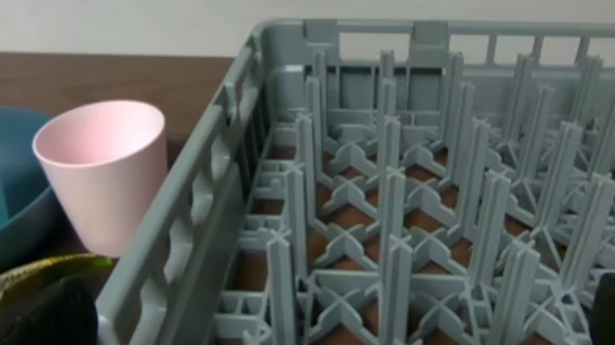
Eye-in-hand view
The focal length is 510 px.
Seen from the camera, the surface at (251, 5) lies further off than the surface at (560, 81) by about 0.173 metres.
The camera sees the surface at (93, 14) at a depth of 0.617 metres.
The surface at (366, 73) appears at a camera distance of 0.433 metres.
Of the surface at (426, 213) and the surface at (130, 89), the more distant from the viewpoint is the surface at (130, 89).
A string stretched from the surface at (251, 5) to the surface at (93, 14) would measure 0.197 metres.
